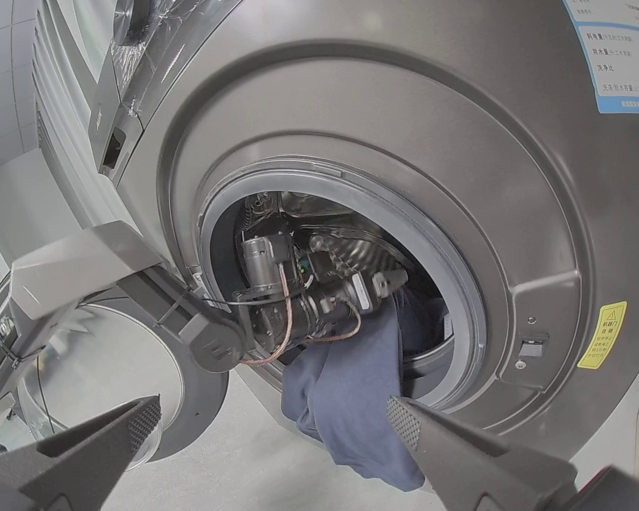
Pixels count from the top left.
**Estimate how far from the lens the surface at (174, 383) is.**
Depth: 32.6 cm.

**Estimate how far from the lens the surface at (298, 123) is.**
Depth: 14.3 cm.

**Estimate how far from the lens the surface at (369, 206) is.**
Depth: 14.8 cm.

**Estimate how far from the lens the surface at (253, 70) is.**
Depth: 12.7 cm.

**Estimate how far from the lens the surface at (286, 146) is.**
Depth: 15.7 cm.

